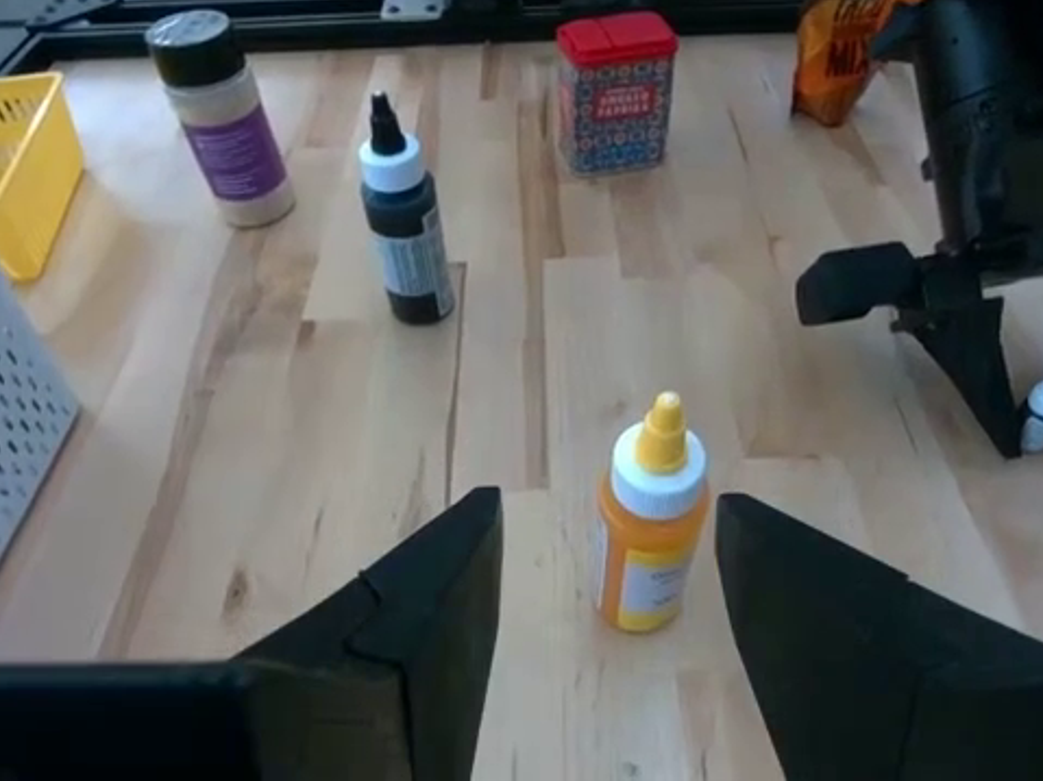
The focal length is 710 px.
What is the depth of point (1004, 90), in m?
0.289
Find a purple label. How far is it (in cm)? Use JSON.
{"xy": [231, 146], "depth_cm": 39.3}
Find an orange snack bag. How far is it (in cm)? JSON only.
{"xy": [824, 51], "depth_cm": 45.5}
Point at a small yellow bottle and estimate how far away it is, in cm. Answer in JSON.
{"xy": [654, 494], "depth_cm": 19.9}
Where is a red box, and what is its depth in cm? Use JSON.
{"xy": [619, 48], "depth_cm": 40.4}
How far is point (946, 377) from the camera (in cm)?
34.4
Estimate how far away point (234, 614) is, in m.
0.276
